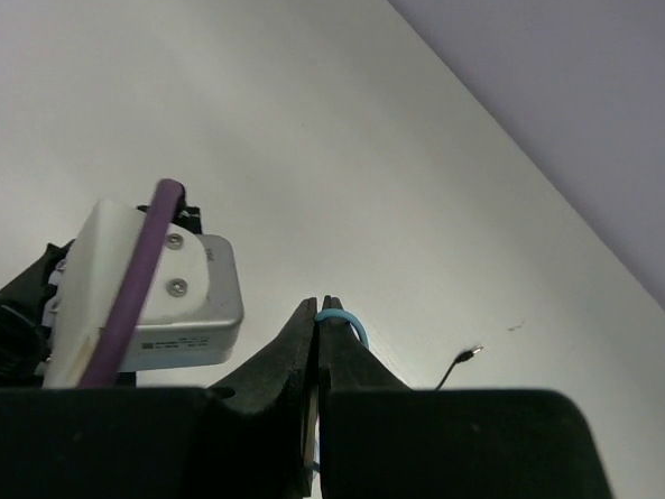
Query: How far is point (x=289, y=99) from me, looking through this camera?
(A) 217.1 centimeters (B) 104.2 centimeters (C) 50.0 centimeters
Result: C
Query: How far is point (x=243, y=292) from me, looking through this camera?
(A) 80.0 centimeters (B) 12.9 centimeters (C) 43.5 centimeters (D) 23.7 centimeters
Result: C
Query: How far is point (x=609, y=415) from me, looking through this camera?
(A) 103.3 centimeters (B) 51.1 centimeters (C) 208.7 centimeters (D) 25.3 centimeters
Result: B
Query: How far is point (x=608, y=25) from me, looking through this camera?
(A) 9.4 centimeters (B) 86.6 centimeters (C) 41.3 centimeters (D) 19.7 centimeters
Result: C
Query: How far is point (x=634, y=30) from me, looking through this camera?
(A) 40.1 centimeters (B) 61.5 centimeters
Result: A
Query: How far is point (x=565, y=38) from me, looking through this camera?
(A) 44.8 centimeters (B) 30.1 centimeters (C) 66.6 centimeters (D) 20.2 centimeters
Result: A
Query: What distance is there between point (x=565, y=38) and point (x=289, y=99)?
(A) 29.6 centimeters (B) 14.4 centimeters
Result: A
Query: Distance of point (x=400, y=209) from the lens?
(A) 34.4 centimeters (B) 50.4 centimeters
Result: B
